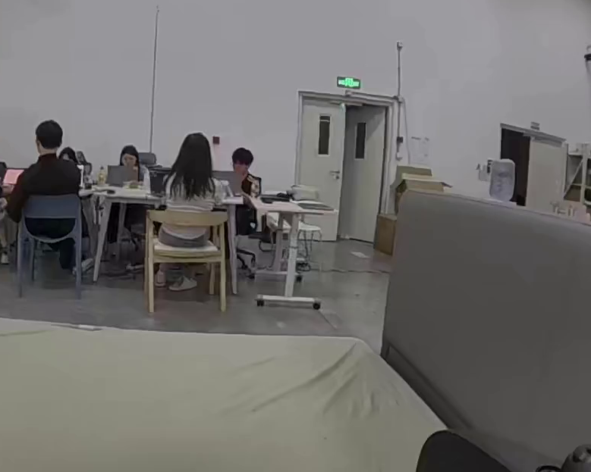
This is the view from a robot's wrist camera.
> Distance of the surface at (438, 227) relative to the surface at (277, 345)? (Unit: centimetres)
61 cm
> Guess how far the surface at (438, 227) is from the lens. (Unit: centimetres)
114 cm
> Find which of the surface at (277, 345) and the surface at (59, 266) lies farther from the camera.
the surface at (59, 266)
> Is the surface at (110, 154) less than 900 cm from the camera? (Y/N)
Y
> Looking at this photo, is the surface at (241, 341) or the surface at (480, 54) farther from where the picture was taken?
the surface at (480, 54)
